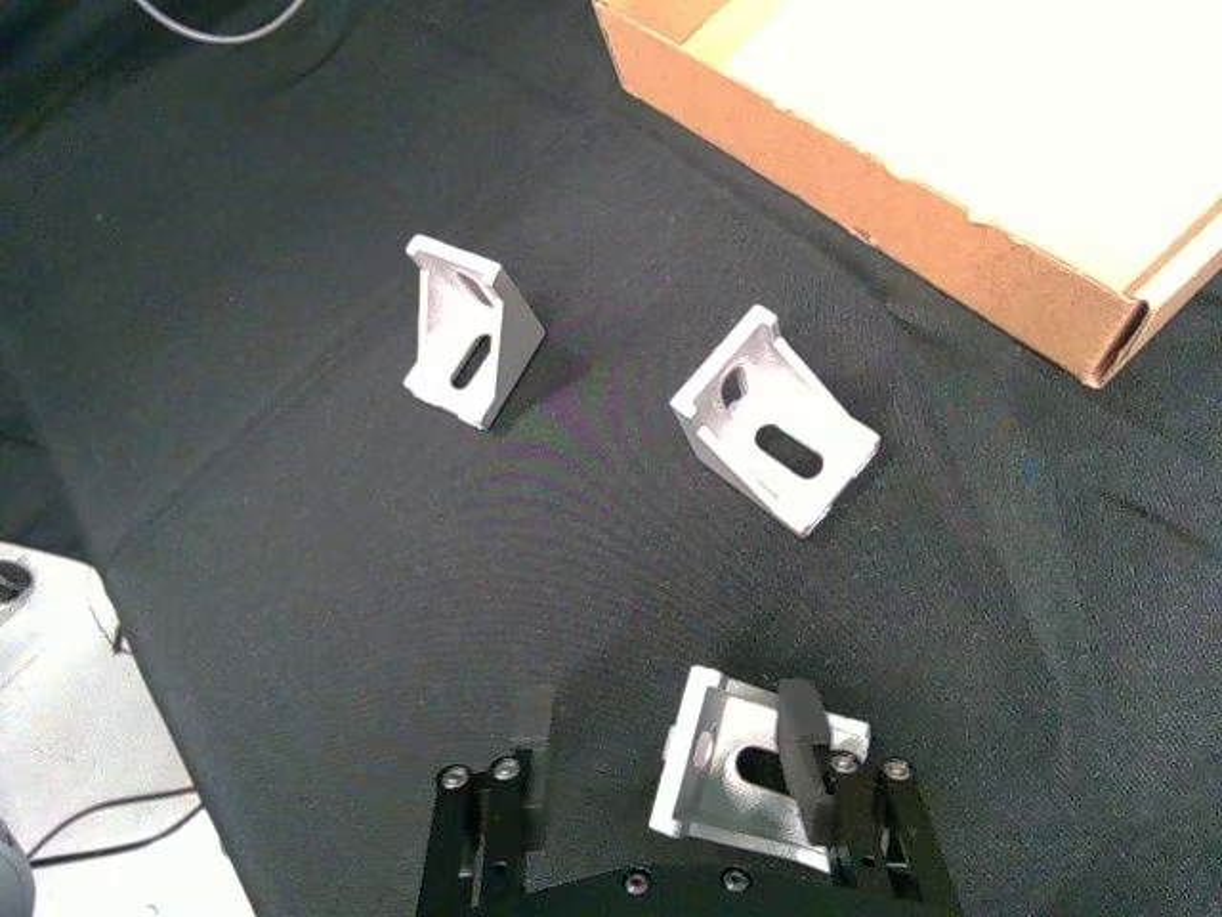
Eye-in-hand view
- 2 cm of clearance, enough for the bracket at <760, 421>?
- No
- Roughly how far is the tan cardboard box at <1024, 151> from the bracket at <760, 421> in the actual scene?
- The Euclidean distance from the tan cardboard box at <1024, 151> to the bracket at <760, 421> measures 12.1 cm.
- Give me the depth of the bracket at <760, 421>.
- The photo places the bracket at <760, 421> at a depth of 21.6 cm.
